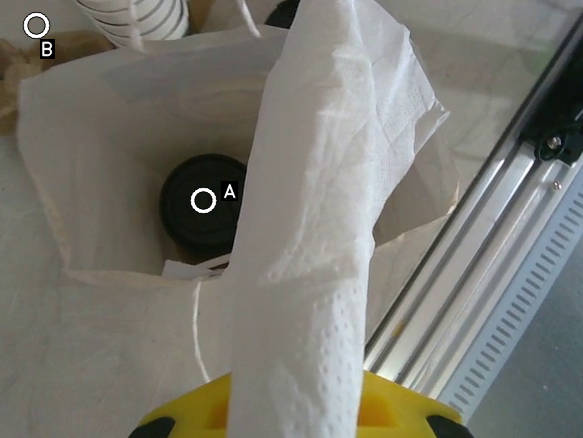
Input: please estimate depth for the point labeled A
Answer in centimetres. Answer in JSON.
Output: {"answer_cm": 32.6}
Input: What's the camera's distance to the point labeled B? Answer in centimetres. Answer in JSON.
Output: {"answer_cm": 51.8}
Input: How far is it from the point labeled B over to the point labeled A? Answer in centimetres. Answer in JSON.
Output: {"answer_cm": 40.4}
